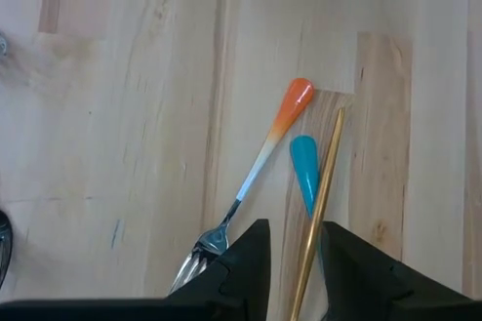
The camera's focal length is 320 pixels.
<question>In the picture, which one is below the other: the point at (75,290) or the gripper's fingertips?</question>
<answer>the point at (75,290)</answer>
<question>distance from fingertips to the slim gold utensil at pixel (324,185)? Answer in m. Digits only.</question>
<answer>0.111</answer>
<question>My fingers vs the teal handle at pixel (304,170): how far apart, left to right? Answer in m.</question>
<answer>0.015 right</answer>
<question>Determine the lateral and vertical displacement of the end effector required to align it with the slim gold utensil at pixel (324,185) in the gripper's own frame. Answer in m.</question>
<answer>0.028 right and 0.023 down</answer>
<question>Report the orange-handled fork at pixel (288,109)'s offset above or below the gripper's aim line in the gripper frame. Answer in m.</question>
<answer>0.025 up</answer>
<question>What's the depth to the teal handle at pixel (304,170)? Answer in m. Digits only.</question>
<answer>0.216</answer>
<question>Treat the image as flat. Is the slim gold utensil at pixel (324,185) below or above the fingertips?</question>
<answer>above</answer>
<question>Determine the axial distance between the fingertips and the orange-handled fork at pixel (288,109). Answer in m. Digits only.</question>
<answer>0.127</answer>
